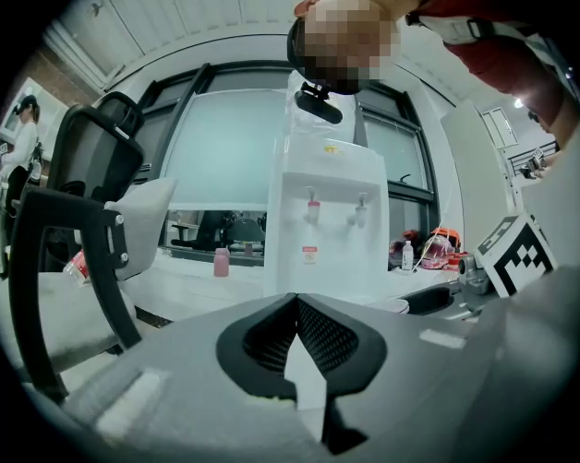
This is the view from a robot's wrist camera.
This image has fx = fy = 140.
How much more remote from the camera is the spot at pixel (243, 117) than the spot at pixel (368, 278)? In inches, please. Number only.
25.0
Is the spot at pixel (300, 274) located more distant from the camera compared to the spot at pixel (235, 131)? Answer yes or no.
No
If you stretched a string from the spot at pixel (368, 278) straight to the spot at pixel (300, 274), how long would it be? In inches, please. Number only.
7.0
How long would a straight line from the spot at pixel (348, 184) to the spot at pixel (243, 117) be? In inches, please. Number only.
47.7
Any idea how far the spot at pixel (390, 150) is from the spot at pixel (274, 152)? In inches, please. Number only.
54.0
